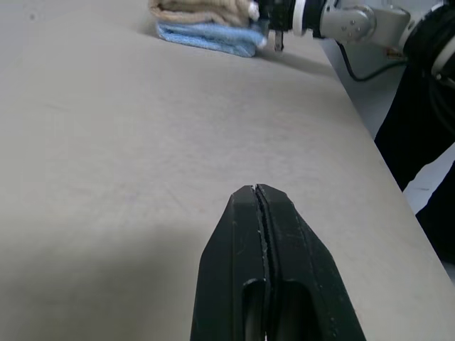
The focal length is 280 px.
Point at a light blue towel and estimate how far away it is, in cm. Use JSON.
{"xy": [234, 40], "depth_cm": 40.6}
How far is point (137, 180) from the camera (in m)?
0.188
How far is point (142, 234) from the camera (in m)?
0.158
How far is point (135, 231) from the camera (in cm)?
15.8
